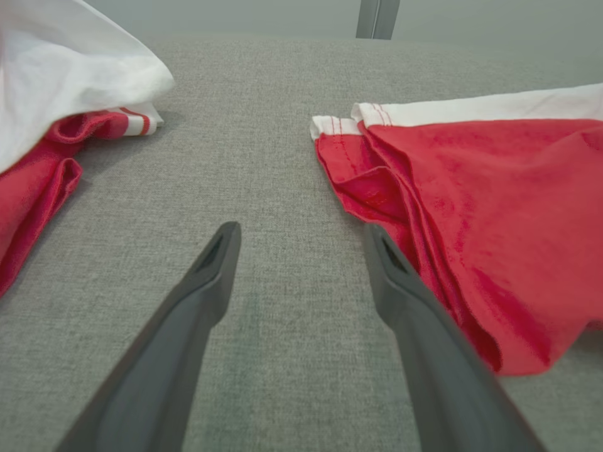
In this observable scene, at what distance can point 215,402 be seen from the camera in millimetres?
109

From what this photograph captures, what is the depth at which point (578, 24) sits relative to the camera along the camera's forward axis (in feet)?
1.86

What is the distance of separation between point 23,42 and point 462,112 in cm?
25.6

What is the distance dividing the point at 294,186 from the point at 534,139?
0.14 m

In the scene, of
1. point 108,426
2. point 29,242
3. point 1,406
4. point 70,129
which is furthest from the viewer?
point 70,129

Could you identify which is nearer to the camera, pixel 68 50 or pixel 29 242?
pixel 29 242

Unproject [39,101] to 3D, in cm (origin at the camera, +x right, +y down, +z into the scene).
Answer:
(-13.4, -6.4, 14.7)

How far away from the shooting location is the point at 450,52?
0.30 meters

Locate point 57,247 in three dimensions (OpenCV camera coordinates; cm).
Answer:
(-11.5, 1.0, 13.8)

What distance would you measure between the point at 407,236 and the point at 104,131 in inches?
6.67

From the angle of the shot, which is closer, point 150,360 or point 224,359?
point 150,360

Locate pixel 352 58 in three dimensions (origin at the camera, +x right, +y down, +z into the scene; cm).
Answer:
(4.6, -15.2, 27.3)

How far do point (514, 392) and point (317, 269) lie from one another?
87mm

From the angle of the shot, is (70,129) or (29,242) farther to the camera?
(70,129)

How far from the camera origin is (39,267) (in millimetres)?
132

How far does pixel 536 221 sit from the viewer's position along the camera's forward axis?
0.14m

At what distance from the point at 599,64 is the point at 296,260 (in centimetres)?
39.5

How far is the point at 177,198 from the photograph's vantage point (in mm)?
158

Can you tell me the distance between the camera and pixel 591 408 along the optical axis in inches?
4.43

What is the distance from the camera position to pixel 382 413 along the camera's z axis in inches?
4.32

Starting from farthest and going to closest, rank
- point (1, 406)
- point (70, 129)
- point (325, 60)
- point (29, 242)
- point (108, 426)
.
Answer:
point (325, 60) > point (70, 129) > point (29, 242) > point (1, 406) > point (108, 426)

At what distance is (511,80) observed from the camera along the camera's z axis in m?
0.26

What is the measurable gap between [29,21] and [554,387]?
299 millimetres
